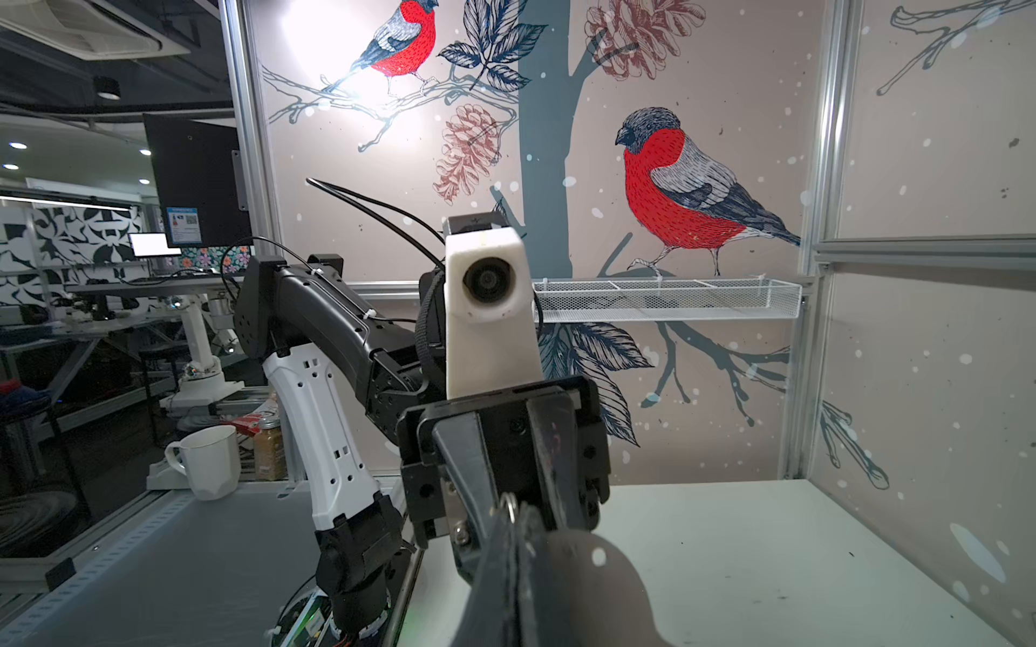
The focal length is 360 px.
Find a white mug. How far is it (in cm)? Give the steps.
Location: (210, 461)
Endpoints: (196, 432), (220, 497)
Apparent size = √((220 - 196)² + (497 - 432)²) = 69 px
Real size ≈ 12.3 cm
Distance from the camera = focal length × real size / apparent size = 360 × 12.3 / 69 = 64.2 cm
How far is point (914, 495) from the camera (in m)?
0.547
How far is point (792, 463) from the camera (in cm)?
74.9
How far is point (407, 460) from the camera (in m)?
0.179
